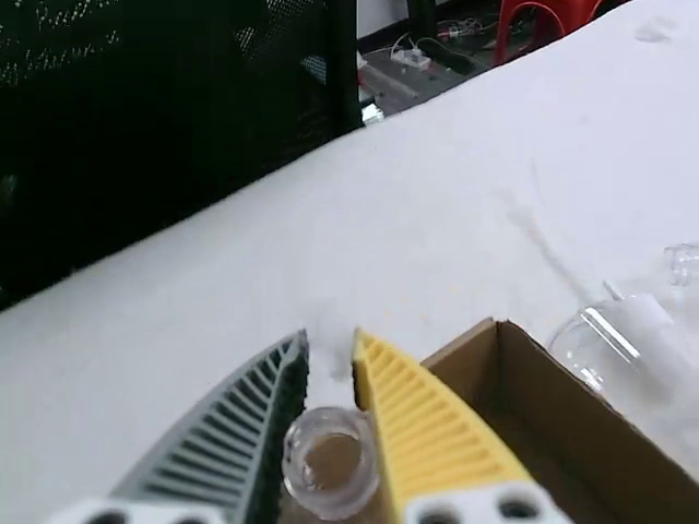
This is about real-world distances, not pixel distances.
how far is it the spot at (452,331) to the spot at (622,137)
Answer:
0.164 m
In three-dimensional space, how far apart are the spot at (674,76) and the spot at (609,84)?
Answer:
0.041 m
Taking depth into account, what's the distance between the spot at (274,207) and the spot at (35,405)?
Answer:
0.153 m
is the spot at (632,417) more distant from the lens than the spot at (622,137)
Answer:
no
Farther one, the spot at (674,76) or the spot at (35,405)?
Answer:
the spot at (674,76)
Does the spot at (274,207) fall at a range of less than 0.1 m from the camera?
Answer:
no
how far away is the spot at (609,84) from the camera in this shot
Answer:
0.317 m
